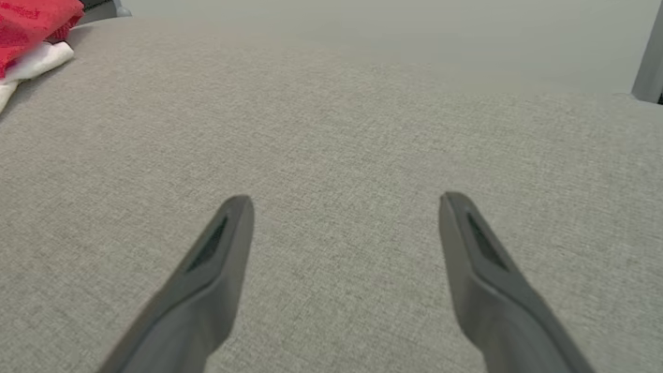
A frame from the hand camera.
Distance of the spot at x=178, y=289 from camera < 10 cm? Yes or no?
Yes
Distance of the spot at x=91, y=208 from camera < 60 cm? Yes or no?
Yes
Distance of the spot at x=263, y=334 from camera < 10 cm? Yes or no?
No
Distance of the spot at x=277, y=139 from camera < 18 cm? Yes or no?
No
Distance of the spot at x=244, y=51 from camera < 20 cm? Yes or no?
No
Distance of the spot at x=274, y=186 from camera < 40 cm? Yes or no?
Yes
